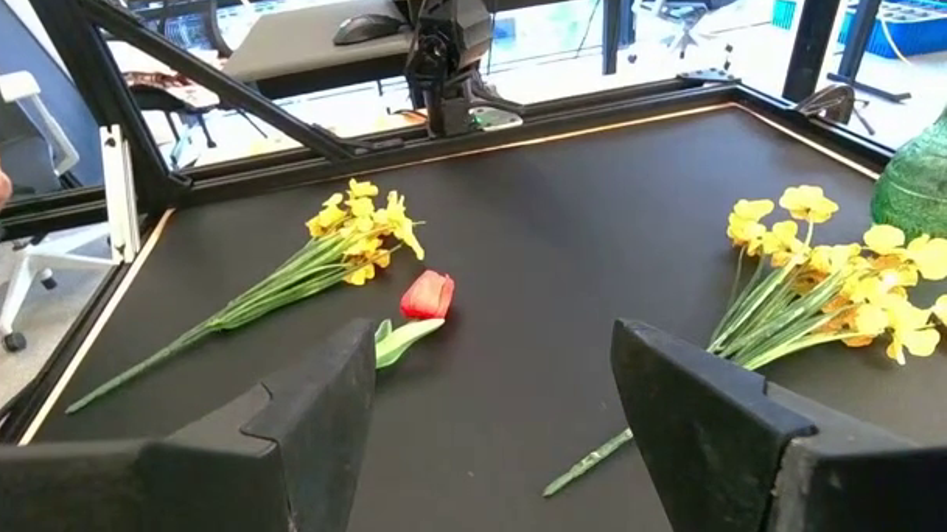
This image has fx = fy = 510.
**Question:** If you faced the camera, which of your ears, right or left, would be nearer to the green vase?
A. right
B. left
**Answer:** B. left

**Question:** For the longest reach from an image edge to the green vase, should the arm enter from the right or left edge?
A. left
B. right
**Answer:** A. left

